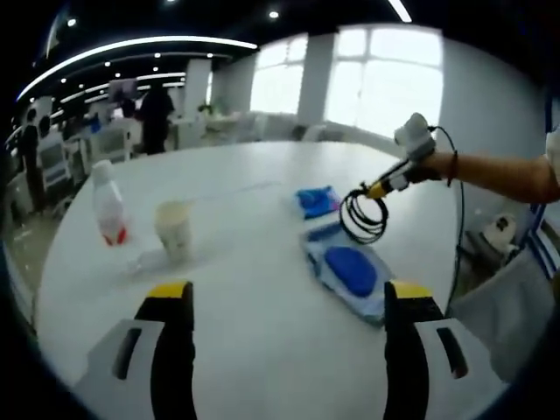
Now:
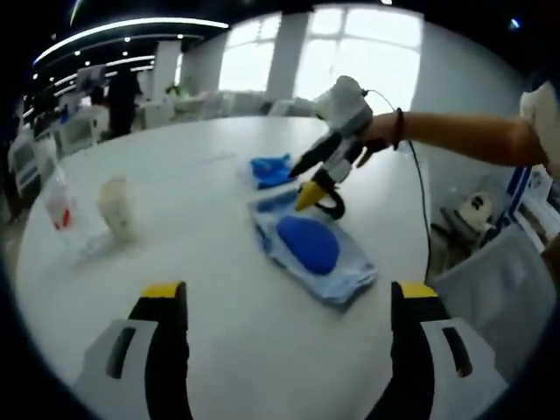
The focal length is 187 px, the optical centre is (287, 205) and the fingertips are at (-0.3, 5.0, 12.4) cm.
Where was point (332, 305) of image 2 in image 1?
[371, 322]
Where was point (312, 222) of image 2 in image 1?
[354, 251]
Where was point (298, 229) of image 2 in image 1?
[343, 257]
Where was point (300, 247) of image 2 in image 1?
[345, 273]
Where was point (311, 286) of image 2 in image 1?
[353, 307]
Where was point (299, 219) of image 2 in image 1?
[343, 248]
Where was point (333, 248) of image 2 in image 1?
[372, 274]
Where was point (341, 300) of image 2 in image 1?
[378, 318]
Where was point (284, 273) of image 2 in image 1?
[332, 295]
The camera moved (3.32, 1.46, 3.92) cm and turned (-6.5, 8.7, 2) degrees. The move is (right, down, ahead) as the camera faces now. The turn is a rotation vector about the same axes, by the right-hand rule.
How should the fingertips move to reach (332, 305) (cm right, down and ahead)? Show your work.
In image 1: (371, 322)
Lens distortion: too large to triangulate
Depth ≈ 19.4 cm
Right of the camera ≈ 5.3 cm
Down from the camera ≈ 11.9 cm
From the fingertips = (right, down, depth) - fingertips = (5.3, 11.9, 19.4) - (-0.3, 5.0, 12.4) = (5.6, 6.9, 7.0) cm
Is that point where the fingertips would close? no
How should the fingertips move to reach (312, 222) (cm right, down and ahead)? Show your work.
In image 1: (354, 251)
Lens distortion: too large to triangulate
Depth ≈ 29.8 cm
Right of the camera = (x - centre x) * depth / focal length = (312 - 287) * 29.8 / 187 = 4.0 cm
Down from the camera = (y - centre y) * depth / focal length = (222 - 205) * 29.8 / 187 = 2.7 cm
From the fingertips = (right, down, depth) - fingertips = (4.0, 2.7, 29.8) - (-0.3, 5.0, 12.4) = (4.3, -2.3, 17.4) cm
Is that point where the fingertips would close? no
